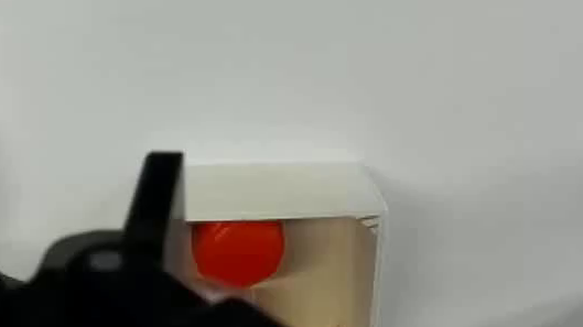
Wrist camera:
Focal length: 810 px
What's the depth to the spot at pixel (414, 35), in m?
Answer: approximately 0.47m
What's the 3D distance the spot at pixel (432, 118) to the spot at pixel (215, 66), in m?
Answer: approximately 0.14m
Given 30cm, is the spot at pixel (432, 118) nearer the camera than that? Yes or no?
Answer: no
